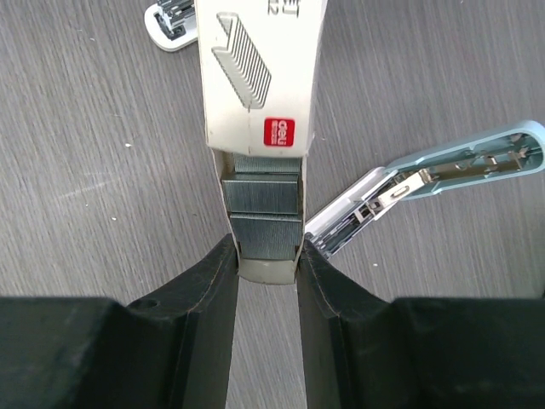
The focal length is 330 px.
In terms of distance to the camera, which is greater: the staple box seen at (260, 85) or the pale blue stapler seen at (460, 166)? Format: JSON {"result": "pale blue stapler"}
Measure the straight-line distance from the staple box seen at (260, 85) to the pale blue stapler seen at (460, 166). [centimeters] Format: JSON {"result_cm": 17.6}
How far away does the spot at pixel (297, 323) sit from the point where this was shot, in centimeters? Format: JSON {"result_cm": 26.0}
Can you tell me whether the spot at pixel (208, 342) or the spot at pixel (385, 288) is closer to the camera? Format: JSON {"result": "spot at pixel (208, 342)"}
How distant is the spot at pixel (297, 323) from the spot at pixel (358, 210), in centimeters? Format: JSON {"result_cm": 9.9}
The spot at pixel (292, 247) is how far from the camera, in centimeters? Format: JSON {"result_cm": 12.0}
